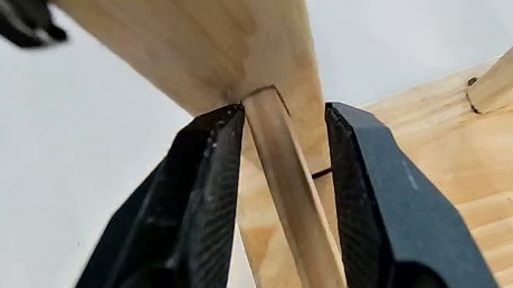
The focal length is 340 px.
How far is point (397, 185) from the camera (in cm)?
6.2
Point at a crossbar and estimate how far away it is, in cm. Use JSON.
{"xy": [288, 202], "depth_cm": 10.3}
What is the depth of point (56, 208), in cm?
23.2
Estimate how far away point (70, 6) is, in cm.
6.3
